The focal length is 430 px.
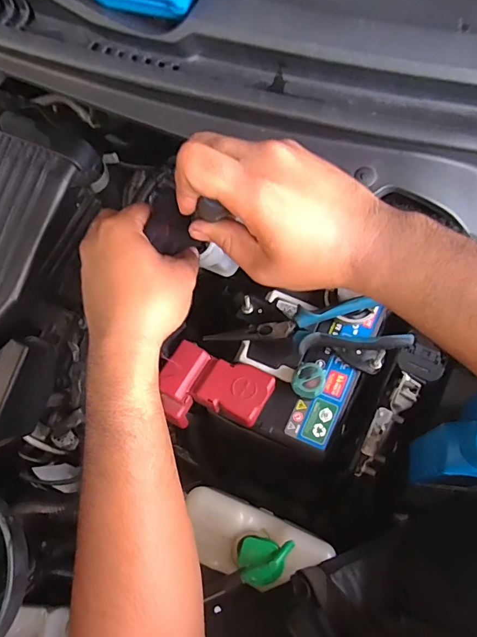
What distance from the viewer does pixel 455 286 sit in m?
0.238

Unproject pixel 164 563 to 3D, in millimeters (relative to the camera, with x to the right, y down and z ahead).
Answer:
(-50, 166, 263)

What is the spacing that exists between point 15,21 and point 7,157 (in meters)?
0.118

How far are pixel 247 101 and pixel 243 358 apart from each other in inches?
8.37

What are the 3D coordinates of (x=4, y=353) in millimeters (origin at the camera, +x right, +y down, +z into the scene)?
(-225, 37, 415)

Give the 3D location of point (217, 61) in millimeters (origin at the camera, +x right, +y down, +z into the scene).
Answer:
(-15, -182, 353)

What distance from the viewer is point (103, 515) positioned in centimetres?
26.0

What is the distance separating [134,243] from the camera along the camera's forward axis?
319 millimetres

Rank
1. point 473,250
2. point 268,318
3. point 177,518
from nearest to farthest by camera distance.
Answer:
point 473,250, point 177,518, point 268,318

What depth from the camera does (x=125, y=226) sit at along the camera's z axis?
324 mm

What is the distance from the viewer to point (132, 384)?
281mm

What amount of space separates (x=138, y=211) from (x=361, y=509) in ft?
1.470

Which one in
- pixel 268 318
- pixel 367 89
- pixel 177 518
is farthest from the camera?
pixel 268 318

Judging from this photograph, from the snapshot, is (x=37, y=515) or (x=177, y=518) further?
(x=37, y=515)

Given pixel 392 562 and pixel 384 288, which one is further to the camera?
pixel 392 562

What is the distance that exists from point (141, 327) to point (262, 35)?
208mm

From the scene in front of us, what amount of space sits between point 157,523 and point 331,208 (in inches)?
8.94

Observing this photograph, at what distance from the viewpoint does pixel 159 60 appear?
0.360m

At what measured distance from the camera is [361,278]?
0.262 m

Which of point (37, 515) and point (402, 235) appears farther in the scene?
point (37, 515)

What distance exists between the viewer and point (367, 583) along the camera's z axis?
0.350m

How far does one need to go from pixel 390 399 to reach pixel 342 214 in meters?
0.242

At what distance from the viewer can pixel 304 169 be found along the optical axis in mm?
262
